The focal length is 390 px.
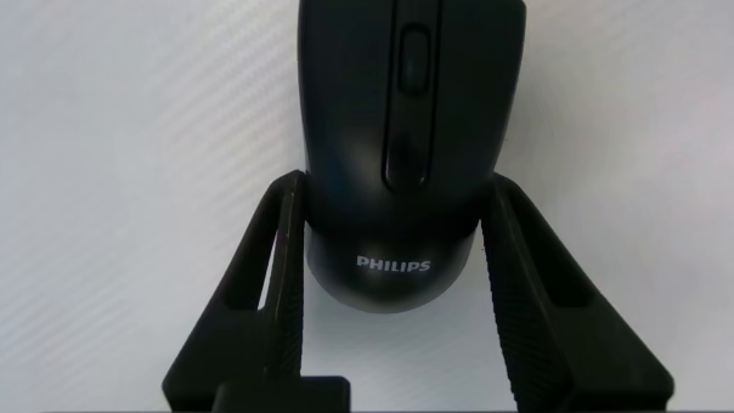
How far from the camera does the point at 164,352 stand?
159mm

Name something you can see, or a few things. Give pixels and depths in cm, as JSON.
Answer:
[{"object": "black mouse", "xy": [410, 92], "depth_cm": 9.1}]

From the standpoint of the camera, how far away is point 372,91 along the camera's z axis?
91 mm

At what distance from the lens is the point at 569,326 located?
0.245ft

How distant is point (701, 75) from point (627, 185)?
0.039 m

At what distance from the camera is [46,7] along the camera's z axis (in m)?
0.111

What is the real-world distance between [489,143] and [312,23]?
52mm

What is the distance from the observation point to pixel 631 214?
0.465 ft

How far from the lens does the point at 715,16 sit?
117mm

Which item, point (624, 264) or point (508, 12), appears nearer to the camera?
point (508, 12)

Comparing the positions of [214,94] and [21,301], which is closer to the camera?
[214,94]

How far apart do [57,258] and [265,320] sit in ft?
0.376

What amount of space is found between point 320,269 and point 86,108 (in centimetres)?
9.0

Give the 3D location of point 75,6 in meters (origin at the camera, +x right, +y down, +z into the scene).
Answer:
(-0.085, -0.058, 0.111)

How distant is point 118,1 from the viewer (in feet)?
0.363

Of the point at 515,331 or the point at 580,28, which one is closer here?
the point at 515,331

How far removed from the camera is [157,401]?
0.554ft

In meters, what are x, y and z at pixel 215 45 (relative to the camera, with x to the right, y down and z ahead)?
(-0.046, -0.048, 0.116)
